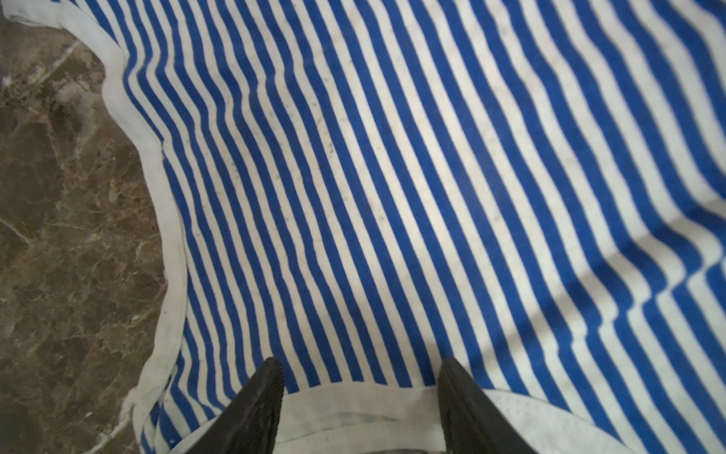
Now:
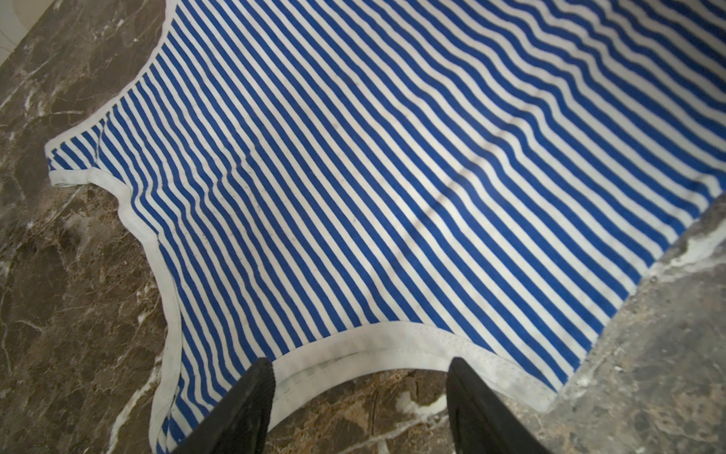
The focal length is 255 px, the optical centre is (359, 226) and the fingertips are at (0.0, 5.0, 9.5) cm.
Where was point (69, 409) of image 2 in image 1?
[67, 357]
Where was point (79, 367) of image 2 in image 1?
[80, 309]
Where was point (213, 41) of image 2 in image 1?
out of view
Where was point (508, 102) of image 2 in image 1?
out of view
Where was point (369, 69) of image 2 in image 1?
out of view
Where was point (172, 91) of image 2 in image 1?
out of view
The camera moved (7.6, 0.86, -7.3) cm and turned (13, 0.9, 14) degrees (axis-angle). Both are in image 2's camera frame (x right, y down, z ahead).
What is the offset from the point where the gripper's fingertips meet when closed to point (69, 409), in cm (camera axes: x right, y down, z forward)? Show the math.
Match in image 1: (67, 357)
Lens distortion: small
With the camera's turn undone = (67, 357) rotated by (-13, -0.9, -14) degrees = (53, 535)
Parallax in y = 535 - 409 = 126 px
Pixels from centre = 535 - 226 = 309 px
Depth = (focal length * move down - pixels from centre * move ahead) / parallax = (255 * 0.86 - 309 * (-7.3)) / 126 = (219.3 - (-2255.7)) / 126 = 2475 / 126 = 19.6 cm
Right of the camera ≈ -22.5 cm
Down from the camera ≈ 13.2 cm
From the fingertips = (right, down, depth) - fingertips = (-22.5, 13.2, 19.6) - (0.0, 5.0, 9.5) = (-22.5, 8.2, 10.1) cm
Between the fingers? no
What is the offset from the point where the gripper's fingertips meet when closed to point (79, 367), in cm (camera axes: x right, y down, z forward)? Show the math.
Match in image 1: (80, 309)
Lens distortion: small
With the camera's turn undone = (80, 309) rotated by (-13, -0.9, -14) degrees = (70, 462)
Parallax in y = 462 - 367 = 95 px
Pixels from centre = 462 - 226 = 236 px
Depth = (focal length * move down - pixels from centre * move ahead) / parallax = (255 * 0.86 - 236 * (-7.3)) / 95 = (219.3 - (-1722.8)) / 95 = 1942.1 / 95 = 20.4 cm
Right of the camera ≈ -22.5 cm
Down from the camera ≈ 10.6 cm
From the fingertips = (right, down, depth) - fingertips = (-22.5, 10.6, 20.4) - (0.0, 5.0, 9.5) = (-22.5, 5.6, 10.9) cm
Between the fingers? no
